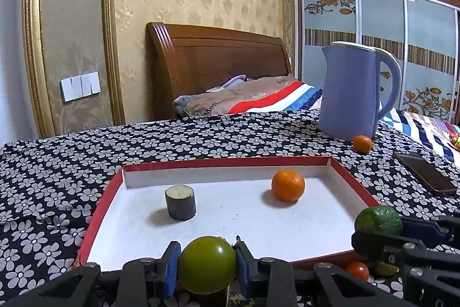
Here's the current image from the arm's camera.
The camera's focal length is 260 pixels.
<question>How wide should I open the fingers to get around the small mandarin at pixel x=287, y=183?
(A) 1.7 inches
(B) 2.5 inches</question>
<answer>(A) 1.7 inches</answer>
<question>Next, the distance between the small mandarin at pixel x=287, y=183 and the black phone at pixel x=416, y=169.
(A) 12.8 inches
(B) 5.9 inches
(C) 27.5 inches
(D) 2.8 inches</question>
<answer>(A) 12.8 inches</answer>
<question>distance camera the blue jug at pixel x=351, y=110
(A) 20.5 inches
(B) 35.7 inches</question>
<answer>(A) 20.5 inches</answer>
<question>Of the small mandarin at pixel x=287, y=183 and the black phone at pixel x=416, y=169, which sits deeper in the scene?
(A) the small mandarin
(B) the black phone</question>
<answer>(B) the black phone</answer>
